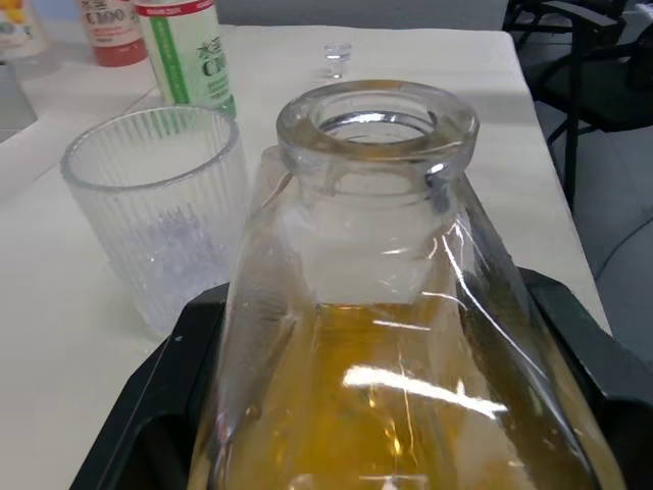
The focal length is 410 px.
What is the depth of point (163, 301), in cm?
17.3
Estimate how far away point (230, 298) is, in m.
0.069
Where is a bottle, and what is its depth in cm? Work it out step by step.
Position in the image: (180, 30)
Opposite edges: (152, 64), (222, 50)
Apparent size = sqrt((222 - 152)**2 + (64 - 50)**2) = 71 px
Physical size ~ 5.7 cm
Distance from the camera = focal length * physical size / apparent size = 410 * 5.7 / 71 = 32.9 cm
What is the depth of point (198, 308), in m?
0.067
